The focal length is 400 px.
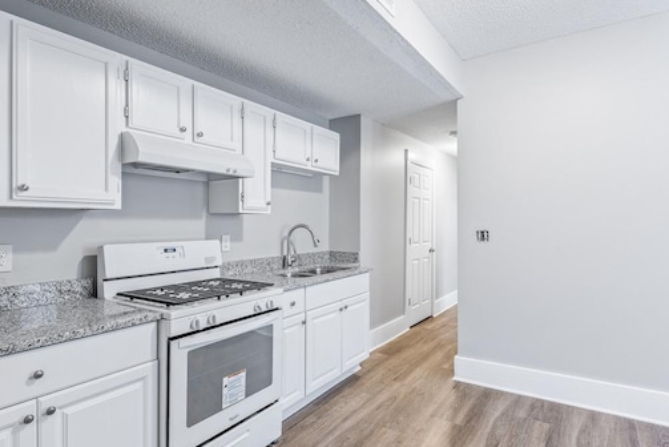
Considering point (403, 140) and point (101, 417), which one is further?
point (403, 140)

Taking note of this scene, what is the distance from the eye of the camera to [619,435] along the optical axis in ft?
8.30

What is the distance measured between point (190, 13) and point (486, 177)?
2.46m

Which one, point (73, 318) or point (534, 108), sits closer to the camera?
point (73, 318)

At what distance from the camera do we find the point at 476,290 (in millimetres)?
3372

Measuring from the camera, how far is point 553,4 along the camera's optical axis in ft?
8.36

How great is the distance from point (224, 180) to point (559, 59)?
8.62 ft

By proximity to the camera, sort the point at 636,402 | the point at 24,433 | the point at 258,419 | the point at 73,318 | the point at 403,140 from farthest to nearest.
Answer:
1. the point at 403,140
2. the point at 636,402
3. the point at 258,419
4. the point at 73,318
5. the point at 24,433

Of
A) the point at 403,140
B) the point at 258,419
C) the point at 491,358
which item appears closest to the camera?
the point at 258,419

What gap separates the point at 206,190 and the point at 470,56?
7.83 feet

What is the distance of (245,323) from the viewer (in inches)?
86.9

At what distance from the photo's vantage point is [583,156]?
2.94 metres

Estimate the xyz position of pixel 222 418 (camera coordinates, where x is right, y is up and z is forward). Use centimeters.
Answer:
(-57, -100, 207)

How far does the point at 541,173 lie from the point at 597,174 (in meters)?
0.36

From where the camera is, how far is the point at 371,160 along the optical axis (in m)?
4.18

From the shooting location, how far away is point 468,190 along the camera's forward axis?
11.2 ft

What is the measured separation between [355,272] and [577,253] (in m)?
1.66

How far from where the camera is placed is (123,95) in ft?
6.70

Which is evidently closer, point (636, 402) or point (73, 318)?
point (73, 318)

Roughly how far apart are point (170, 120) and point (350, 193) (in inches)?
80.8

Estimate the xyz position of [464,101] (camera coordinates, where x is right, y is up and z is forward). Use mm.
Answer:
(1105, 1033, 3421)

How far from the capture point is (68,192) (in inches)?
72.3

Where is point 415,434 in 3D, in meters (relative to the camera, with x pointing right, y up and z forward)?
(0.51, -1.32, 2.54)
